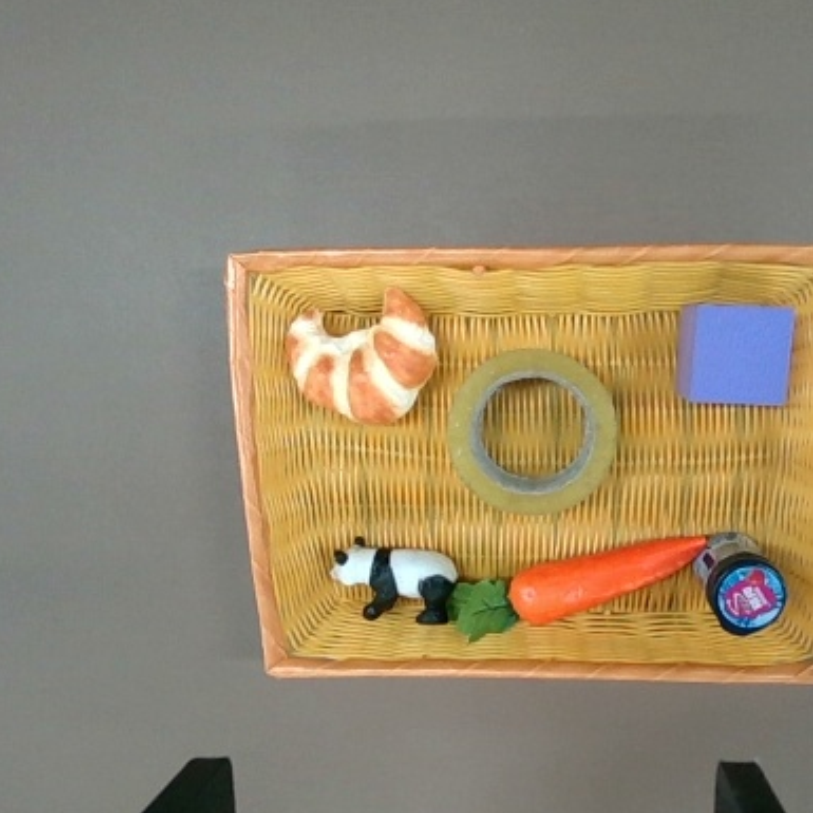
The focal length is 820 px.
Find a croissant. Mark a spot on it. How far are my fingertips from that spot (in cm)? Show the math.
Where the fingertips would meet: pixel (474, 810), depth: about 16.4 cm
Croissant: pixel (366, 374), depth: about 54.0 cm
Ahead = object depth - fingertip depth = 54.0 - 16.4 = 37.6 cm
Right of the fingertips: about -9.5 cm
Down from the fingertips: about -14.5 cm
Straight-line distance = sqrt(ahead^2 + right^2 + down^2) = sqrt(37.6^2 + (-9.5)^2 + (-14.5)^2) = 41.4 cm
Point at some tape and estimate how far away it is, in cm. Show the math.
Location: (516, 493)
Edges: (448, 430), (617, 430)
Span in the image = 617 - 448 = 169 px
True span: about 11.1 cm
Depth = focal length * true span / span in the image = 820 * 11.1 / 169 = 53.9 cm
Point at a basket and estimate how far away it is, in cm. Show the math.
Location: (700, 469)
Edges: (542, 250), (542, 676)
Span in the image = 676 - 250 = 426 px
True span: about 27.8 cm
Depth = focal length * true span / span in the image = 820 * 27.8 / 426 = 53.5 cm
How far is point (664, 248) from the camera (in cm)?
50.9
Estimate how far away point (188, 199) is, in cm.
57.5
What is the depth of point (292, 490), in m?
0.584
